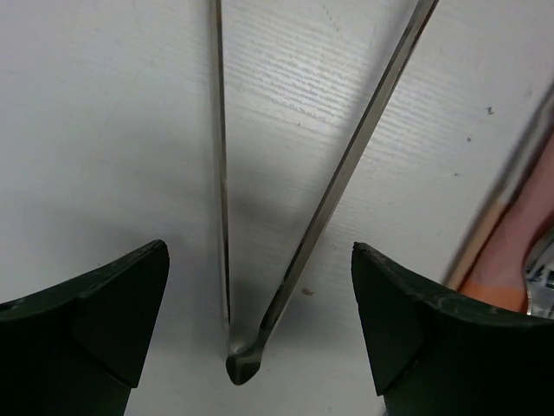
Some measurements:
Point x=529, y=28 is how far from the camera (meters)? 0.161
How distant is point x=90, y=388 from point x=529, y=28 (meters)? 0.229
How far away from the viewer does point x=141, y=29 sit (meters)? 0.160
